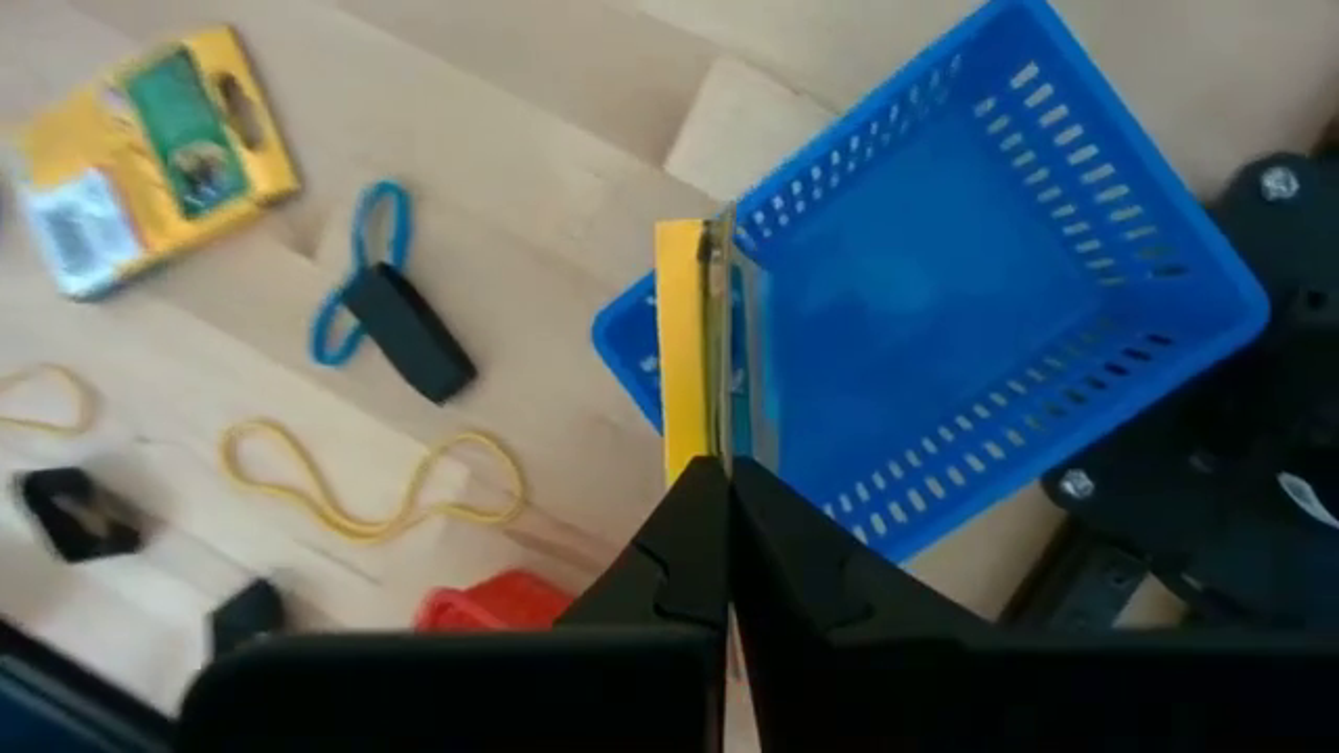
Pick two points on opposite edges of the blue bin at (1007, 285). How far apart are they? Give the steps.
Actual span ≈ 11.1 cm
Edges: (831, 128), (1075, 453)
Span in the image = √((1075 − 831)² + (453 − 128)²) = 406 px
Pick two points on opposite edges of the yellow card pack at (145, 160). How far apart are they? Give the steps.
Actual span ≈ 7.4 cm
Edges: (103, 75), (189, 247)
Span in the image = √((189 − 103)² + (247 − 75)²) = 192 px
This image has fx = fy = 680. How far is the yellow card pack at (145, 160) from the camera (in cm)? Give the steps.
Depth = focal length × actual span / span in the image = 680 × 7.4 / 192 = 26.2 cm
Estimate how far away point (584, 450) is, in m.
0.270
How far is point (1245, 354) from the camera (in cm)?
18.9
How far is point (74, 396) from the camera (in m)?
0.303
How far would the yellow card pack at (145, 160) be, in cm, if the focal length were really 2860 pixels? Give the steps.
Depth = focal length × actual span / span in the image = 2860 × 7.4 / 192 = 110.2 cm
